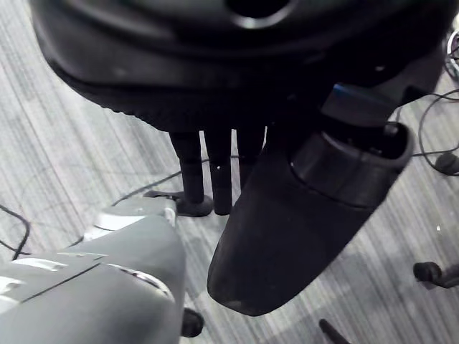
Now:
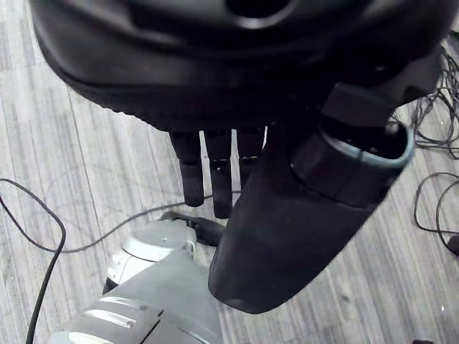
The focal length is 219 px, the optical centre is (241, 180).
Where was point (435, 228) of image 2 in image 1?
[419, 152]
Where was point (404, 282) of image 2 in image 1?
[396, 211]
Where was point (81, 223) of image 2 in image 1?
[63, 223]
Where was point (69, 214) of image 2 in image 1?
[49, 216]
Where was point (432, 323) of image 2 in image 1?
[430, 244]
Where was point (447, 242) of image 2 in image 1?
[432, 164]
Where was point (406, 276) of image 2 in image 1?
[396, 205]
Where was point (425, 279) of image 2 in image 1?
[416, 204]
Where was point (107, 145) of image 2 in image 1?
[68, 138]
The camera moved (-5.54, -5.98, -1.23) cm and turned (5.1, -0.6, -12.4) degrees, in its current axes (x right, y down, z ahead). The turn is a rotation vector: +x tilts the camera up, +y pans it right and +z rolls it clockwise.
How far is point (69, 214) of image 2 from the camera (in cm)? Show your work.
Match in image 1: (49, 216)
Lens distortion: small
With the camera's turn undone = (49, 216) rotated by (-5.1, 0.6, 12.4) degrees = (46, 194)
Disparity in x = 46 - 69 = -23 px
Pixels from centre = 46 - 241 = -195 px
Depth = (focal length · move right - pixels from centre · move ahead) / disparity = (219 · (-5.54) - (-195) · (-1.23)) / (-23) = (-1213.26 - 239.85) / (-23) = -1453.11 / (-23) = 63.2 cm
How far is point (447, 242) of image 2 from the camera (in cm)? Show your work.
Match in image 1: (432, 164)
Lens distortion: small
With the camera's turn undone = (432, 164) rotated by (-5.1, 0.6, 12.4) degrees = (434, 226)
Disparity in y = 226 - 242 = -16 px
Pixels from centre = 226 - 180 = 46 px
Depth = (focal length · move down - pixels from centre · move ahead) / disparity = (219 · (-5.98) - 46 · (-1.23)) / (-16) = (-1309.62 - (-56.58)) / (-16) = -1253.04 / (-16) = 78.3 cm
